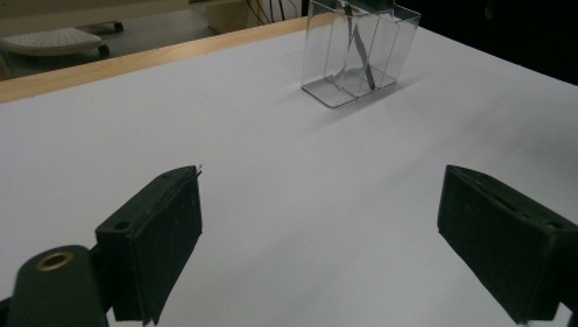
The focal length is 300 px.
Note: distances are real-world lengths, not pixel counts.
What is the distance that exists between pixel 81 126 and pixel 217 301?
0.224 m

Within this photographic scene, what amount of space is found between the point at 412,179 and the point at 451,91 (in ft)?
0.627

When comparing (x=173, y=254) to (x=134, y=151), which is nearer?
(x=173, y=254)

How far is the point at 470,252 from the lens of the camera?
8.4 cm

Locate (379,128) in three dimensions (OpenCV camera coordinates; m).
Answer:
(0.096, -0.037, 0.315)

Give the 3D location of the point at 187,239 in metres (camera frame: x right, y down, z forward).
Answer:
(-0.030, 0.022, 0.085)

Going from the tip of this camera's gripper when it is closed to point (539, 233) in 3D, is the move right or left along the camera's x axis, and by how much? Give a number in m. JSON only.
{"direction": "right", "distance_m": 0.044}

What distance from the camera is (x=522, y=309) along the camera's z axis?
68mm

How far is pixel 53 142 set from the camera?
0.867ft

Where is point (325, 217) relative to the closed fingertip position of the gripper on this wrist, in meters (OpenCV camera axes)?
(0.018, 0.034, 0.115)

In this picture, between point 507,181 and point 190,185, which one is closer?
point 190,185

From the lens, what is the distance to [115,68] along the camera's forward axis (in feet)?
1.320

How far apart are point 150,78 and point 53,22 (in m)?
1.123

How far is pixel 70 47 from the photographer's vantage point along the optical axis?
145.9 centimetres

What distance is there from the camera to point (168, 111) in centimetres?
31.0

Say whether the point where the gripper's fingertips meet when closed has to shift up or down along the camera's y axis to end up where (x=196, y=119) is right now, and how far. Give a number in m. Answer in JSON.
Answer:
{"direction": "up", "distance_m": 0.053}

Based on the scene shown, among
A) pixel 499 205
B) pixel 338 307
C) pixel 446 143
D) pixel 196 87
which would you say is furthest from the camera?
pixel 196 87

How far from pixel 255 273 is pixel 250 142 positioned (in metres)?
0.131

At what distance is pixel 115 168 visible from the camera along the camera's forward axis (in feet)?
0.815

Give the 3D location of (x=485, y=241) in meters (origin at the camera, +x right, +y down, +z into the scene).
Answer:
(0.053, 0.021, 0.079)

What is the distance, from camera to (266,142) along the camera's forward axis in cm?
28.6

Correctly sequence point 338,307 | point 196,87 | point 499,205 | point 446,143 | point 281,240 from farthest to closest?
point 196,87 → point 446,143 → point 281,240 → point 338,307 → point 499,205

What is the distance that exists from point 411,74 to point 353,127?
16.6cm

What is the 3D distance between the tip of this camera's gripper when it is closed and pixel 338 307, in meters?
0.107

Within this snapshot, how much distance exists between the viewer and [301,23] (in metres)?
0.574

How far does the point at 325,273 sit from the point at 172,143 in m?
0.180
